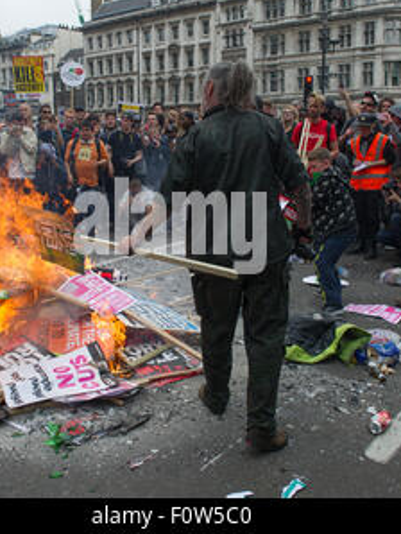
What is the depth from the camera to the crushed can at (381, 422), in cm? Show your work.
Edge pixels: (379, 410), (379, 434)
Actual size parallel to the image plane ≈ 15.7 cm
Size in pixels = 434 - 410 = 24 px
Focal length ≈ 530 px
Depth = focal length × actual size / size in pixels = 530 × 15.7 / 24 = 346.7 cm
